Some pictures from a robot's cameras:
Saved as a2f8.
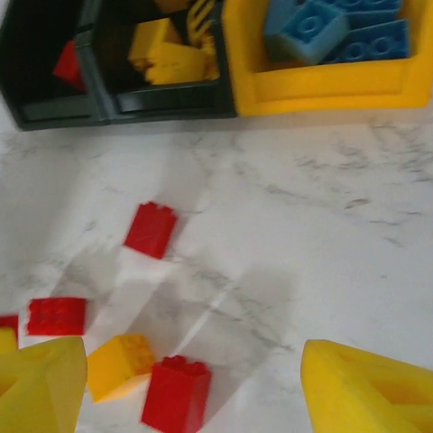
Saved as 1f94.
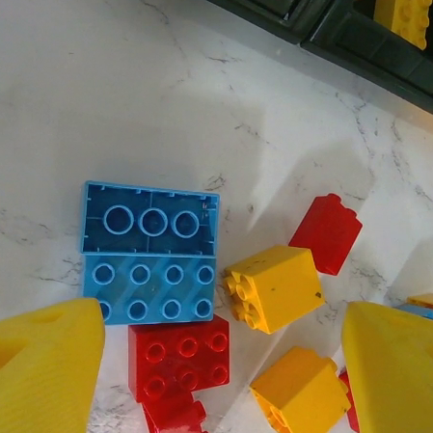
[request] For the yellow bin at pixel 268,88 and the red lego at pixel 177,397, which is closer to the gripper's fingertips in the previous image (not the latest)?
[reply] the red lego
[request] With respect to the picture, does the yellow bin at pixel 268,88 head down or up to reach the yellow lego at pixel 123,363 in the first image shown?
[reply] down
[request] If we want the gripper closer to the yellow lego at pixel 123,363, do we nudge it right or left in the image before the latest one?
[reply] left
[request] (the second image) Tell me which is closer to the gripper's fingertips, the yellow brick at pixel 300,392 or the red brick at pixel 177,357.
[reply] the red brick
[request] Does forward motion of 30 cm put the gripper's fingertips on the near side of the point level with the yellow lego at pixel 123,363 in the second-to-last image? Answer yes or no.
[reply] no
